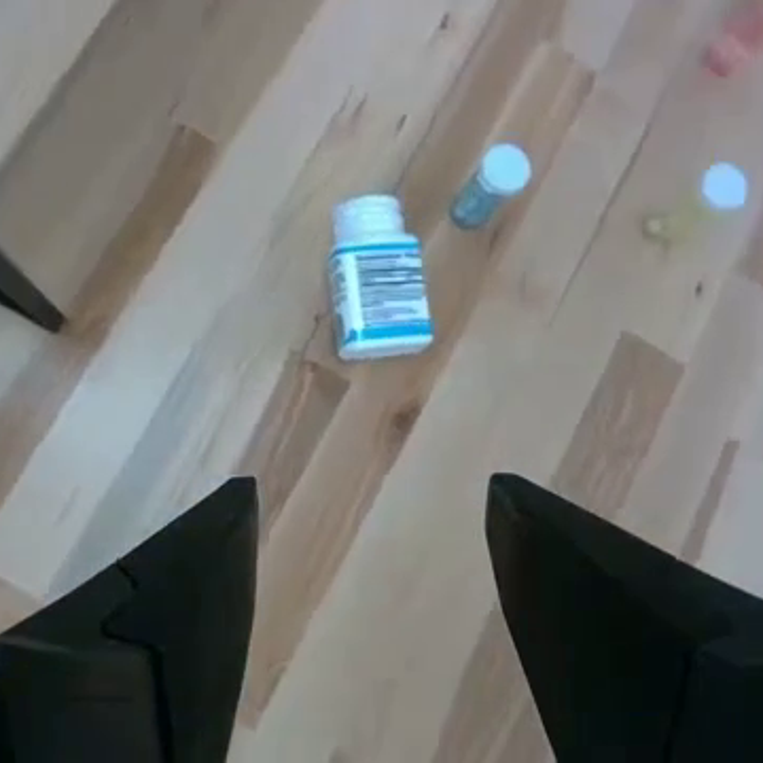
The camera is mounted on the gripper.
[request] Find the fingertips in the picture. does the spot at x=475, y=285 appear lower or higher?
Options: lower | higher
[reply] higher
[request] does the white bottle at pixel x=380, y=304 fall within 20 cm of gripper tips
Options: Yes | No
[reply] No
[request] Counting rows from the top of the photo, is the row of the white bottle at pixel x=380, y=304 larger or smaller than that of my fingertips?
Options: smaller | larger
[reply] smaller
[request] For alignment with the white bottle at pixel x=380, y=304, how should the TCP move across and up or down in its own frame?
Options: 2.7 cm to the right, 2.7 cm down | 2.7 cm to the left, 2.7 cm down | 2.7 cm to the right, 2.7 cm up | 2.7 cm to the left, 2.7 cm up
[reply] 2.7 cm to the right, 2.7 cm down
